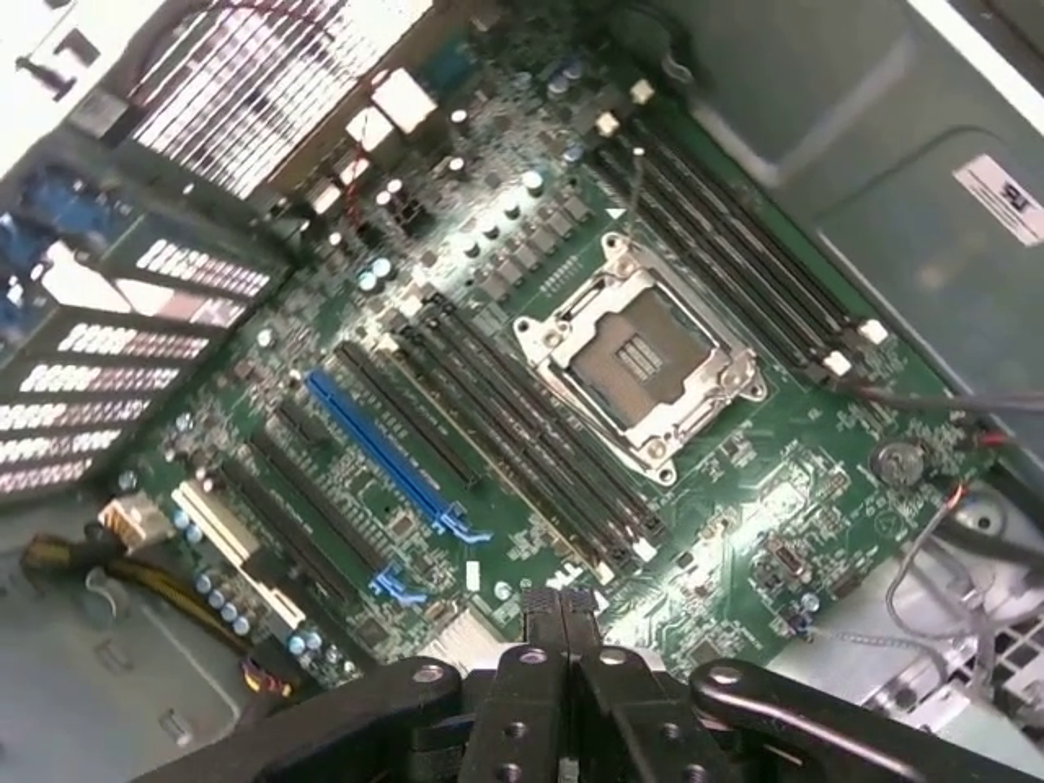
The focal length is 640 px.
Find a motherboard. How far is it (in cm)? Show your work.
Pixel: (560, 354)
Endpoints: (307, 668), (767, 201)
Size in the image = √((767 − 307)² + (668 − 201)²) = 656 px
Real size ≈ 30.7 cm
Distance = focal length × real size ÷ size in the image = 640 × 30.7 ÷ 656 = 30.0 cm
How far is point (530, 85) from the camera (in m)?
0.296
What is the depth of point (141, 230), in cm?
20.4
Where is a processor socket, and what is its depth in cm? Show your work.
Pixel: (637, 349)
Endpoints: (576, 290), (705, 426)
Size in the image = √((705 − 576)² + (426 − 290)²) = 187 px
Real size ≈ 8.5 cm
Distance = focal length × real size ÷ size in the image = 640 × 8.5 ÷ 187 = 29.1 cm
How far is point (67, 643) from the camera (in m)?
0.247
